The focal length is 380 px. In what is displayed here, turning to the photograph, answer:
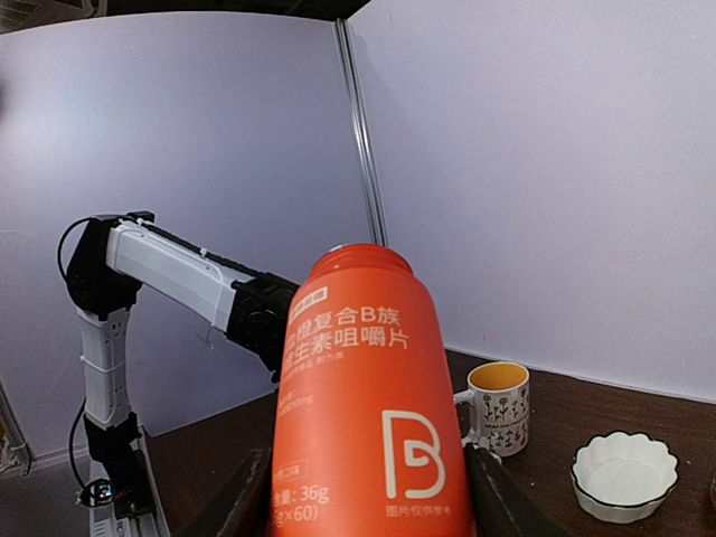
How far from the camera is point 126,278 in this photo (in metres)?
0.419

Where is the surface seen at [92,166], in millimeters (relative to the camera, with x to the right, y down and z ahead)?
(-552, -203, 619)

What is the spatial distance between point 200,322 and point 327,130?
22.66 inches

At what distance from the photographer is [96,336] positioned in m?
0.410

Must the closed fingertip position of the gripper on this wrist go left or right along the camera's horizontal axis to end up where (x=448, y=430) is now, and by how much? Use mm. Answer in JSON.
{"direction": "right", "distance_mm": 19}

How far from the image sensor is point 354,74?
977 millimetres

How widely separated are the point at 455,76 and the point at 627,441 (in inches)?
29.33

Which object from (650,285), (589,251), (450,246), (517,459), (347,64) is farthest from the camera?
(347,64)

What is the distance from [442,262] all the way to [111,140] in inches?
31.45

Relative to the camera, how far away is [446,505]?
0.069 m

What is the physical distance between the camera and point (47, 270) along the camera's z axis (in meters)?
0.576

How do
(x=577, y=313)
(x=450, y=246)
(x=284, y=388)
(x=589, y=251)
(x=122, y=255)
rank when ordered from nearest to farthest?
(x=284, y=388), (x=122, y=255), (x=589, y=251), (x=577, y=313), (x=450, y=246)

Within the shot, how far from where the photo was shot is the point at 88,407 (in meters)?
0.442

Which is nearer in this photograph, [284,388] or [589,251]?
[284,388]

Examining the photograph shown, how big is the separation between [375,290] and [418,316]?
0.049 feet

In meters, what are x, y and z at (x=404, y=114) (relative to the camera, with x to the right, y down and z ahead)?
(0.101, -0.373, 0.885)

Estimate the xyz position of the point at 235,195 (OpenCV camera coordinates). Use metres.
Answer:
(-0.290, -0.160, 0.818)

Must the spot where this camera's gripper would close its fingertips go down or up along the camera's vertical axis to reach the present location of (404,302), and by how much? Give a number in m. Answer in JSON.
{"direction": "up", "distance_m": 0.044}

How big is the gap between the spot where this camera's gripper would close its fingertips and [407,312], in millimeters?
46

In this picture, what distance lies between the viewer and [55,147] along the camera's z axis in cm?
56.6

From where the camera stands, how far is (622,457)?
0.374 metres

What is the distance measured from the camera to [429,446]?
0.255ft

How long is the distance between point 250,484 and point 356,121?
3.382 feet

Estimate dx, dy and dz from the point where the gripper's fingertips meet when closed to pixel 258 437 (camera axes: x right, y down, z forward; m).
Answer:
(-0.194, 0.261, 0.541)

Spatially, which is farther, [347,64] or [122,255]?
[347,64]

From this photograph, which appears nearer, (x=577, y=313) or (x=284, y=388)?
(x=284, y=388)
